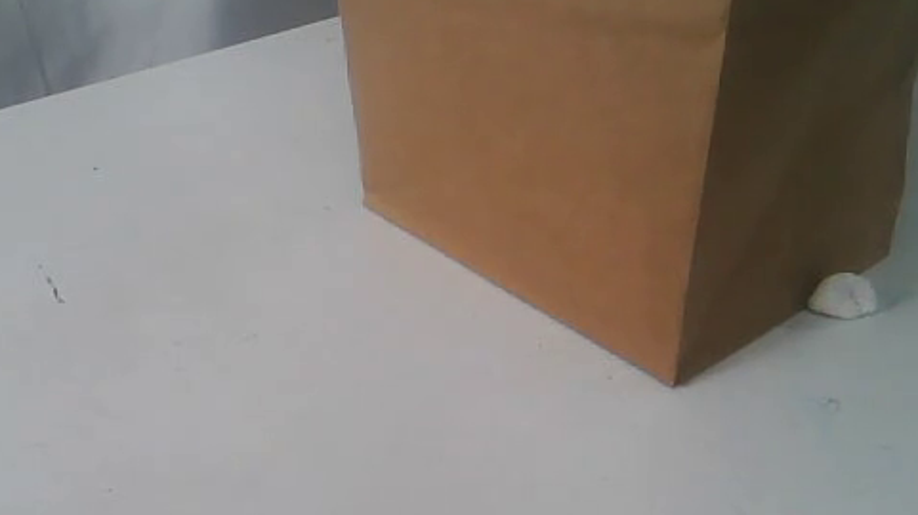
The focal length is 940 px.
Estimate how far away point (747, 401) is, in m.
0.354
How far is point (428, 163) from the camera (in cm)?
42.4
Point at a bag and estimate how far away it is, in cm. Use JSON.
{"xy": [655, 142], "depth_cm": 30.9}
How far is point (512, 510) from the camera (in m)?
0.323
